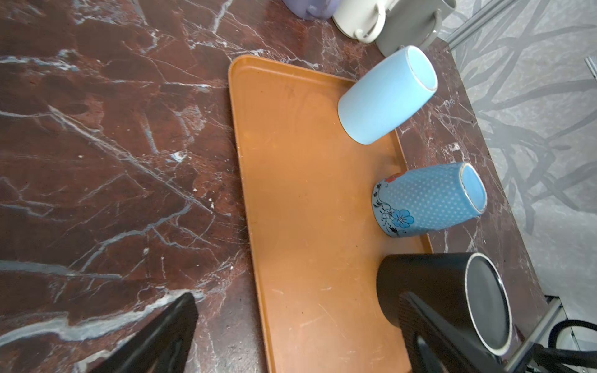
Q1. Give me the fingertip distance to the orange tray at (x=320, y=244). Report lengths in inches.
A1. About 5.7in

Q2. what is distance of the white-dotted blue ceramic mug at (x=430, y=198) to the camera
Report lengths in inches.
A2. About 9.1in

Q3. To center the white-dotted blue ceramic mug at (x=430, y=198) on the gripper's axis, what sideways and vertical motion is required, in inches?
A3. Right: 5.8in, down: 1.1in

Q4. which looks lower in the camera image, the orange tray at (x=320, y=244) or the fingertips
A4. The fingertips

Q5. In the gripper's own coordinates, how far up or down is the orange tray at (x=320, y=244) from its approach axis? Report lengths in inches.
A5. Down: 2.9in

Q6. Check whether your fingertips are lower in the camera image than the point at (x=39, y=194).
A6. Yes

